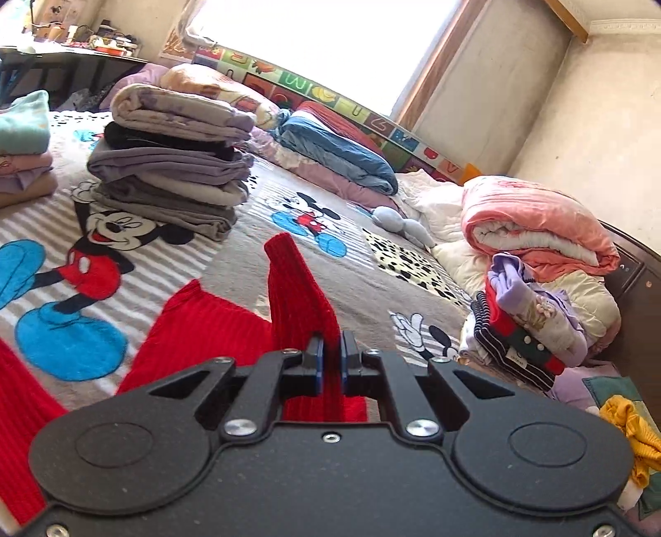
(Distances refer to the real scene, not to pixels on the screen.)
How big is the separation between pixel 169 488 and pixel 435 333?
56.8 cm

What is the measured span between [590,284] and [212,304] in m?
0.992

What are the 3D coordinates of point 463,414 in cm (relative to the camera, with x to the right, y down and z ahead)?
(3.2, 3.6, 6.3)

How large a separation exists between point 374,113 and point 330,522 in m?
1.725

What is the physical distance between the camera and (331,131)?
126.7 centimetres

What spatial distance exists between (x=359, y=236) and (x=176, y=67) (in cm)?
116.5

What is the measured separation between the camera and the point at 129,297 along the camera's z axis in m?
0.269

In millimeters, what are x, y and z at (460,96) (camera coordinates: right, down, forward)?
(760, -1011, 1518)

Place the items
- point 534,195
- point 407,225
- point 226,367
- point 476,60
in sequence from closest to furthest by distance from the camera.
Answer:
point 226,367
point 534,195
point 407,225
point 476,60

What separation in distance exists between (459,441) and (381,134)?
1.720 meters

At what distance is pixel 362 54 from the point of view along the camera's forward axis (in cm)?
146.1

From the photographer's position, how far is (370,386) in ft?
0.317

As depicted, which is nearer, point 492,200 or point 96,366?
point 96,366

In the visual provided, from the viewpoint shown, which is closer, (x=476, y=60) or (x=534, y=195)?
(x=534, y=195)

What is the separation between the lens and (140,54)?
1.233m

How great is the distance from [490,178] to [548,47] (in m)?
1.466

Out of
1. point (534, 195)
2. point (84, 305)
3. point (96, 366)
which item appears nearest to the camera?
point (96, 366)

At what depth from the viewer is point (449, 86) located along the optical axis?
4.893 ft

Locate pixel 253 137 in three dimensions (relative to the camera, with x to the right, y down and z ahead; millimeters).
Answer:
(-310, -507, 1109)

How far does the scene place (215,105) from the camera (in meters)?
0.408

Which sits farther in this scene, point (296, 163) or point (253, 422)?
point (296, 163)

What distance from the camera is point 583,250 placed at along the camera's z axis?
2.459 ft

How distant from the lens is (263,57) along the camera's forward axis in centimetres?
137.8
